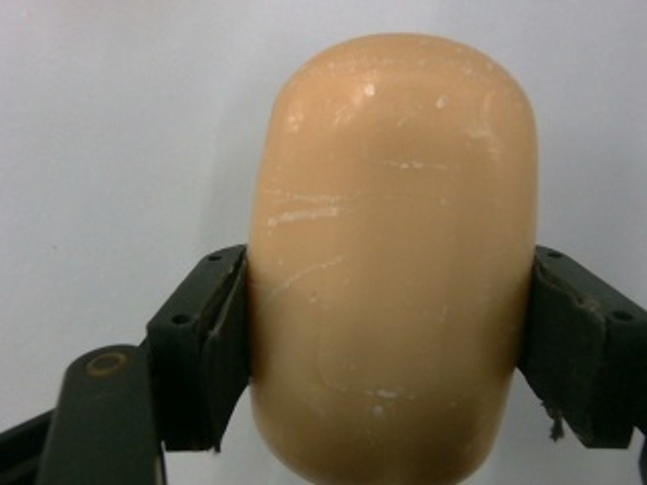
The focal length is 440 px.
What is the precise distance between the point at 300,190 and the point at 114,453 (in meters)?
0.049

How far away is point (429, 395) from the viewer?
0.260ft

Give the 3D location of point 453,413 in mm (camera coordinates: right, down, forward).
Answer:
(24, 32, 80)

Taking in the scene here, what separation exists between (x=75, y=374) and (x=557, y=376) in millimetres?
80

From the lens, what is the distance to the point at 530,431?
13.3cm

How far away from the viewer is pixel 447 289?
78 mm

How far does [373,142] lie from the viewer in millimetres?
76

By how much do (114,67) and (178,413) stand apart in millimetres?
113

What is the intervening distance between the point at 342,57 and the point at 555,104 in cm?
8.4

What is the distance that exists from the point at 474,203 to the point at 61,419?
0.070m

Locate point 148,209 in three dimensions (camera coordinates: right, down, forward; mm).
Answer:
(-54, -10, 139)

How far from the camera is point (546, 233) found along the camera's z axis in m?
0.131

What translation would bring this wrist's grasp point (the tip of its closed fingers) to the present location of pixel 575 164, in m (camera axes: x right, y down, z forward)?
(0.062, -0.031, 0.017)

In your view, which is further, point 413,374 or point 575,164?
point 575,164

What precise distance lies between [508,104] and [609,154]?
0.238 ft

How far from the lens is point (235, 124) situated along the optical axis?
0.449 feet

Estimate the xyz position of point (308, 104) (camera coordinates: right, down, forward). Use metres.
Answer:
(-0.003, -0.025, 0.080)

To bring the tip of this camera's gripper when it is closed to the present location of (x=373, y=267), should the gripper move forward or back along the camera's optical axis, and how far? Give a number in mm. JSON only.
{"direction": "back", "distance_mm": 35}

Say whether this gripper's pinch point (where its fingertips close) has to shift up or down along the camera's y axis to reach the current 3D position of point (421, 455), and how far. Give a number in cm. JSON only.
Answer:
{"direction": "down", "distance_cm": 3.2}

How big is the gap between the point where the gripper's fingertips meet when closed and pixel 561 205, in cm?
6.3

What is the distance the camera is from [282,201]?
0.083m

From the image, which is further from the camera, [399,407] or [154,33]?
[154,33]

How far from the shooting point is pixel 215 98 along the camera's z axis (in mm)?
137

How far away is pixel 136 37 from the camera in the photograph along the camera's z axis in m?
0.138

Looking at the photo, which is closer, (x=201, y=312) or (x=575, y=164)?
(x=201, y=312)
